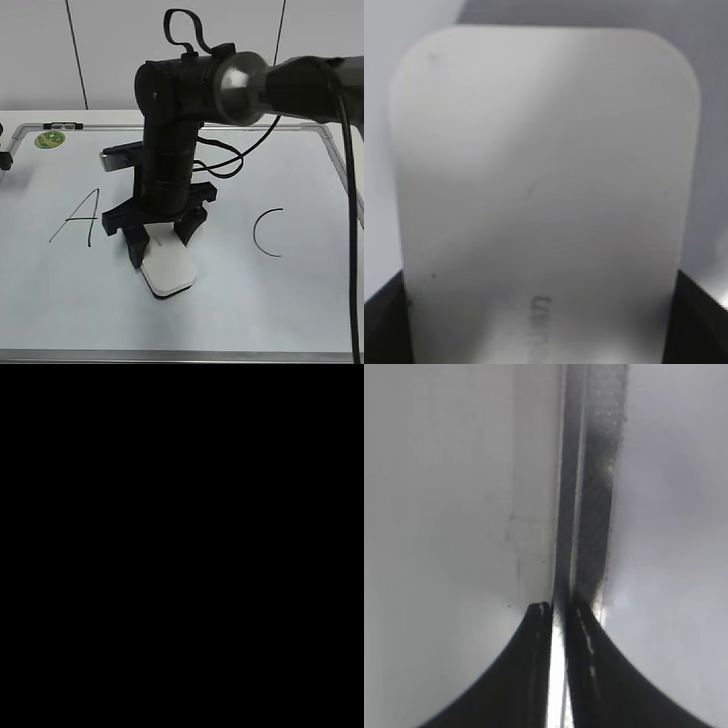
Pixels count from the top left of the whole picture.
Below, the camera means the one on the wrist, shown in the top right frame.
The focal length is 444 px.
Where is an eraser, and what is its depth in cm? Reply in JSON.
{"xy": [544, 226], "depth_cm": 9.7}
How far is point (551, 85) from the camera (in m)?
0.087
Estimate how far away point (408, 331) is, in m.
0.100
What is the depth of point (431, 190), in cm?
9.5
